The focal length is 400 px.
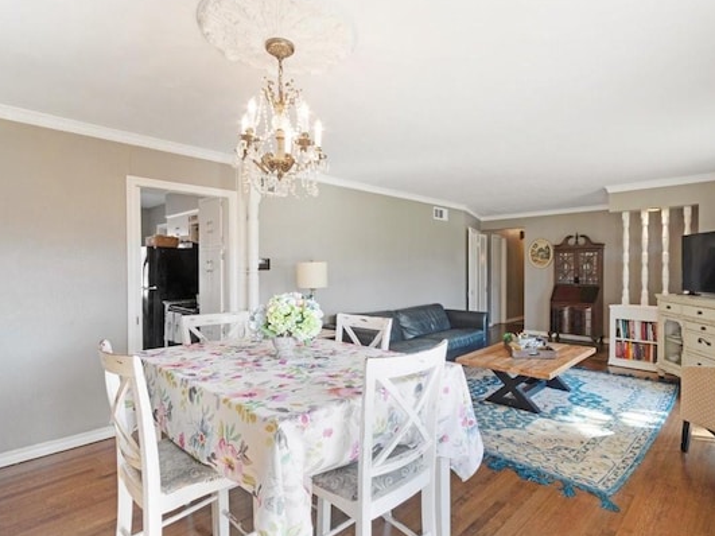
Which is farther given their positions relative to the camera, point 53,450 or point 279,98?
point 53,450

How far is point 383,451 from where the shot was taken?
146 cm

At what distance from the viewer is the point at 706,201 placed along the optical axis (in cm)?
444

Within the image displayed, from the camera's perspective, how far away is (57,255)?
3.10 m

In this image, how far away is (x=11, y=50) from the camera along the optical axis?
7.02 ft

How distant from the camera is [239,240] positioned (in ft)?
13.3

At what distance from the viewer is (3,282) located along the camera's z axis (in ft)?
9.51

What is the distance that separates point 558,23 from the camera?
1734mm

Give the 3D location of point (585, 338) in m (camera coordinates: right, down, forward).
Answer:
(3.92, 1.22, 6.61)

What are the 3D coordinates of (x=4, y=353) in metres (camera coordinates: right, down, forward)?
(-2.39, 0.58, 2.91)

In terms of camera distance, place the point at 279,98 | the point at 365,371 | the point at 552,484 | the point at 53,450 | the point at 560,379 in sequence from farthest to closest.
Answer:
the point at 560,379 → the point at 53,450 → the point at 552,484 → the point at 279,98 → the point at 365,371

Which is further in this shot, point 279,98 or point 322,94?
point 322,94

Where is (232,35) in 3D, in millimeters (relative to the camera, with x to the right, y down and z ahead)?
(-563, -1056, 1864)

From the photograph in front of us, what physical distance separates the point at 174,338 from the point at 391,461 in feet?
13.8

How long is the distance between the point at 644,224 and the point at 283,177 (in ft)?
17.0

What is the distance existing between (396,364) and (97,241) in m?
2.90

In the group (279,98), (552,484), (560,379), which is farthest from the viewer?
(560,379)

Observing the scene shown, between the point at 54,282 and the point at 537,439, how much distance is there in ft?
12.4

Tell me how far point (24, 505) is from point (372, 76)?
10.4 feet

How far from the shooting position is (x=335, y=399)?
1.48 m

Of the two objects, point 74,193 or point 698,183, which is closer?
point 74,193

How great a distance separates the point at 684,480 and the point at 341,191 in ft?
13.6

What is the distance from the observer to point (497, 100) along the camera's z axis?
2.56 meters
